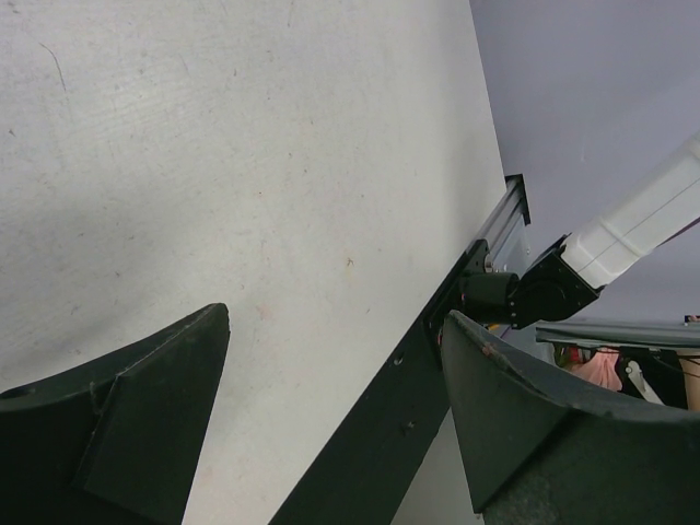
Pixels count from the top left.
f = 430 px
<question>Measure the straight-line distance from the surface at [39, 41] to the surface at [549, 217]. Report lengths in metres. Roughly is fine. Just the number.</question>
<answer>0.74</answer>
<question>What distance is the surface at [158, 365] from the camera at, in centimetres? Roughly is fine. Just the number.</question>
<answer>10</answer>
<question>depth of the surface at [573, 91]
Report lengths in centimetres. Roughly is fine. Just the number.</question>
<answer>62</answer>
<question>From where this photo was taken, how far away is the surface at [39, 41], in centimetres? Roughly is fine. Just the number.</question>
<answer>19</answer>
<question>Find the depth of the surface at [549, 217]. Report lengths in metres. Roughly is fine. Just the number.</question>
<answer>0.74</answer>
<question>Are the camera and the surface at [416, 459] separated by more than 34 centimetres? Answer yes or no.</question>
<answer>yes</answer>
